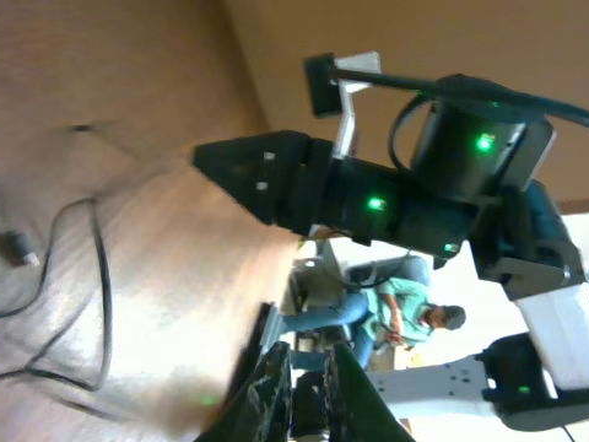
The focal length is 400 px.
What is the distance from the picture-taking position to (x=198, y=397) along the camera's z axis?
0.518 metres

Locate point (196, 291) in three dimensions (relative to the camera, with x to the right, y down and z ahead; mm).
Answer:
(-133, 97, 554)

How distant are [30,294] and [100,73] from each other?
0.249 m

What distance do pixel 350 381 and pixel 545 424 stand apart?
17.99 inches

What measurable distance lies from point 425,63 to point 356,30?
0.490 feet

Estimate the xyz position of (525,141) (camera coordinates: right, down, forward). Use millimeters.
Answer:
(136, -46, 224)

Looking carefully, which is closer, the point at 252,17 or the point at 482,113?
the point at 482,113

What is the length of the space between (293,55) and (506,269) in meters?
0.694

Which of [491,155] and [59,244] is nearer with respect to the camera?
[491,155]

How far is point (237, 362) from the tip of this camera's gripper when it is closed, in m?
0.565

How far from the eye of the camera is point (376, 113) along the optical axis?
83.9 centimetres

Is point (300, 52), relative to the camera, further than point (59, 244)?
Yes

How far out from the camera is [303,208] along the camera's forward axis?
0.261m

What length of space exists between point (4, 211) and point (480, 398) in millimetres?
496

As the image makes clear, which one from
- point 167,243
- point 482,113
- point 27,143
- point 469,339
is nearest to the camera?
point 482,113

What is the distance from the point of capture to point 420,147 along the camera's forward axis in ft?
0.821

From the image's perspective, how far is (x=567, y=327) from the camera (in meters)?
0.321

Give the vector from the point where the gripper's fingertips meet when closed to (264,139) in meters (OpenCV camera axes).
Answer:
(-0.025, -0.090, 0.180)

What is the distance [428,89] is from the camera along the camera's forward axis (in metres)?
0.230

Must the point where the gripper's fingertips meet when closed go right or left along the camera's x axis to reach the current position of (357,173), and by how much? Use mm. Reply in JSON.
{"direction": "right", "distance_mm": 39}

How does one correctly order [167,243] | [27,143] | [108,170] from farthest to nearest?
[167,243] → [108,170] → [27,143]

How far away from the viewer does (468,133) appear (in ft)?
0.714

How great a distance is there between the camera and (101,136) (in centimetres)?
43.7

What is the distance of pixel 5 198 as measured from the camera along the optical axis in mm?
332

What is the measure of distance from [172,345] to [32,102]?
0.296m

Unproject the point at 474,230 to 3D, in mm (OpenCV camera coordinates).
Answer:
(127, 7, 274)

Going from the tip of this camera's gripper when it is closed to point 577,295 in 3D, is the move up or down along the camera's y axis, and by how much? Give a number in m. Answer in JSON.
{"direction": "down", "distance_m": 0.023}
